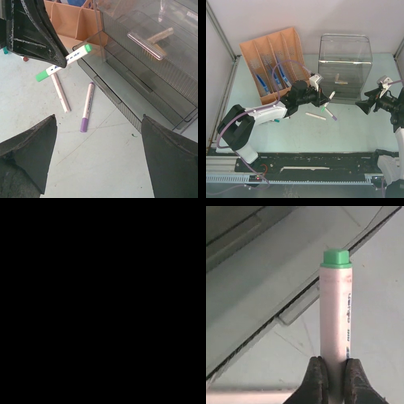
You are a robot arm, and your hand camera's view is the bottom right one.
### how far is it the surface at column 392, row 386 to the green marker located at column 335, row 303
Report lengths in centimetres.
22.6

### Find the distance between the green marker located at column 335, row 303 and the camera. Report lengths in centimetres.
13.2

### Is distance camera to the surface at column 392, row 386 smaller than 52 cm?
yes

### What's the camera depth reading for the surface at column 366, row 342? Report lengths in centimetres.
33.6

### Which has more distance from the camera: the surface at column 400, row 273 or the surface at column 305, row 382?
surface at column 400, row 273

### Estimate, in the real 3D scene, the distance from the surface at column 400, row 273 to the surface at column 305, row 382. Report lengths in centimetres.
30.8

